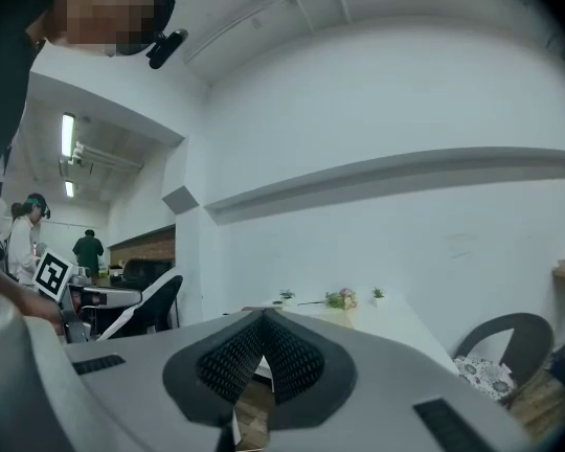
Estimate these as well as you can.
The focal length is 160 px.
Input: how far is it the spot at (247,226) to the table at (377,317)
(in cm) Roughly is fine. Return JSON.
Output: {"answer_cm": 98}
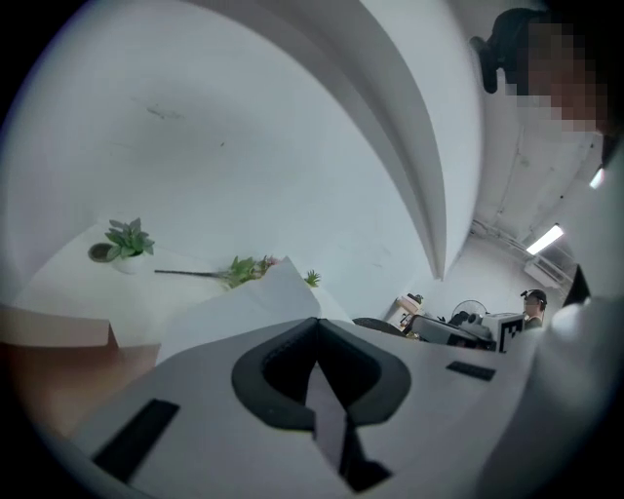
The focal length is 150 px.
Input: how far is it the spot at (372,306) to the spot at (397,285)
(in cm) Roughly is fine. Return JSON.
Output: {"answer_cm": 34}
